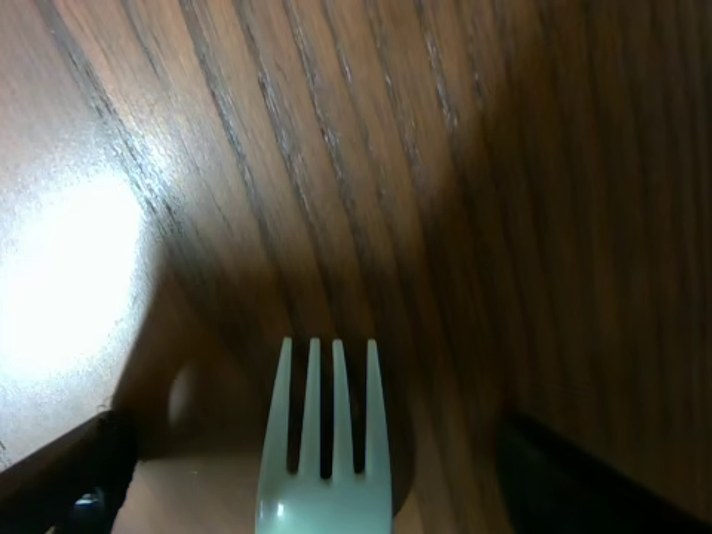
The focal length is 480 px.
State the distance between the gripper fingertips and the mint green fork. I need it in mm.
13 mm
